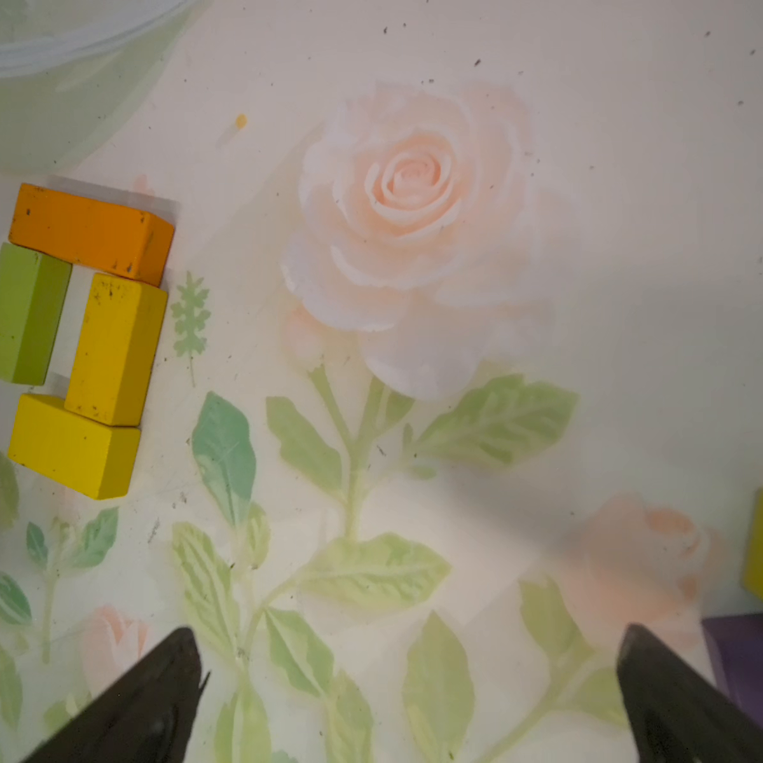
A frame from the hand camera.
Query: how far forward along the gripper's axis is the orange block near 107,236 relative to the finger tips
Tell me briefly.
Result: 13.7 centimetres in the pointing direction.
Query: How far does the orange block near 107,236 sit to either side of the jaws? Tell me briefly.
Result: About 13.6 centimetres to the left, I think.
Query: From the gripper's perspective, how far above or below its aim is the orange block near 107,236? Tell me briefly.
Result: Nudge it 6.2 centimetres up.
